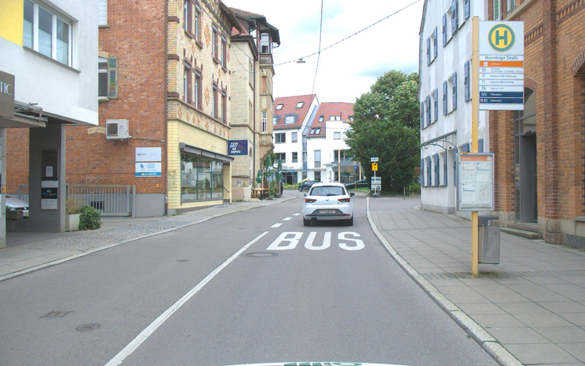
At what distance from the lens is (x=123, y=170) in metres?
22.2

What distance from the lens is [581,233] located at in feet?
33.4

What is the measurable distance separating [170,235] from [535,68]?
11059 millimetres

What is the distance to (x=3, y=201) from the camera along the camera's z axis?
35.8 feet

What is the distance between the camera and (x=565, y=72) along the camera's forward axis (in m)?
10.8

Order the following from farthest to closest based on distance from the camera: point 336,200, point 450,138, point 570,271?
point 450,138 > point 336,200 > point 570,271

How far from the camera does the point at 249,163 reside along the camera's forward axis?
38.5m

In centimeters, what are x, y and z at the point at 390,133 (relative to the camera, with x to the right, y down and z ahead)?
(782, -369, 4126)

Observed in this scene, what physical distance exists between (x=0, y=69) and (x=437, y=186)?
1685 centimetres

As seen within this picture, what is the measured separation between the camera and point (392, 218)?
1851 centimetres

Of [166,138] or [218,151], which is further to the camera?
[218,151]

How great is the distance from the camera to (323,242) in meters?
12.6

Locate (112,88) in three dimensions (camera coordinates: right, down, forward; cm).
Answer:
(-833, -392, 2225)

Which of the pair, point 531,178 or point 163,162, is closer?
point 531,178

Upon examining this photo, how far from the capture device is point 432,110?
2262cm

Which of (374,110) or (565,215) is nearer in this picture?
(565,215)

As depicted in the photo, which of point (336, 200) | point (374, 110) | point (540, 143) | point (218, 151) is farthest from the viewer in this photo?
point (374, 110)

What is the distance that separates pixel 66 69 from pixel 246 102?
2496 centimetres

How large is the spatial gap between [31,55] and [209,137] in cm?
1506

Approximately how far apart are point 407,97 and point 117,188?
37.8m

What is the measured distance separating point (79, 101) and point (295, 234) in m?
7.17

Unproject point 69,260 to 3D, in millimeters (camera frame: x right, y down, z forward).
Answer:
(-4586, 1543, 9925)

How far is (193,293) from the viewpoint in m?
6.83
